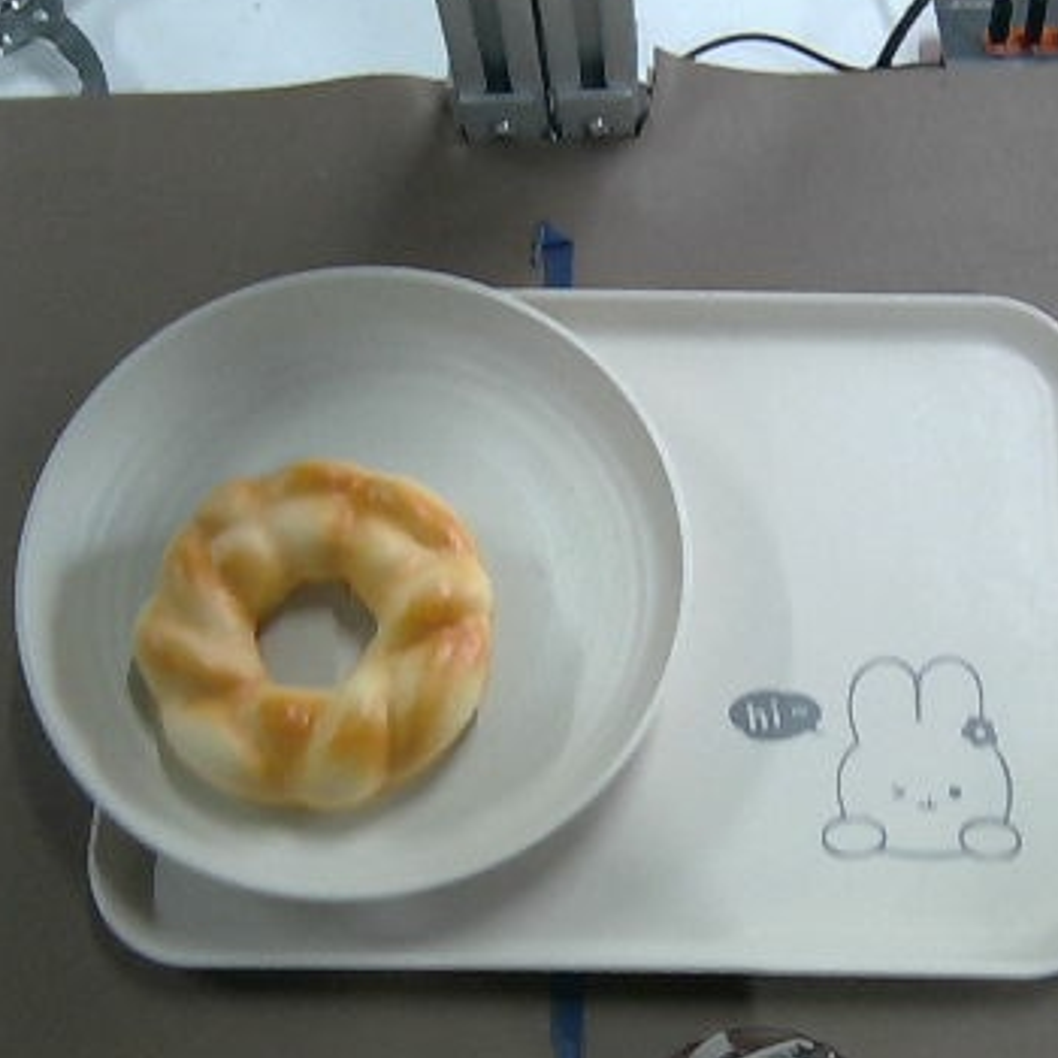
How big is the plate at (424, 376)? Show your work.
Actual size ≈ 19.8 cm
Opposite edges: (16, 584), (684, 584)
Size in pixels = 684 - 16 = 668 px
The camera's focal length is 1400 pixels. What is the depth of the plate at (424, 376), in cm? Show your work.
Distance from the camera = focal length × actual size / size in pixels = 1400 × 19.8 / 668 = 41.5 cm
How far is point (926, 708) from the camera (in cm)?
43.8
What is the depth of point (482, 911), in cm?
41.8
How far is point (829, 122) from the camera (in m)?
0.504
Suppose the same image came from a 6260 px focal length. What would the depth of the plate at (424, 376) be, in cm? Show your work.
Distance from the camera = focal length × actual size / size in pixels = 6260 × 19.8 / 668 = 185.6 cm
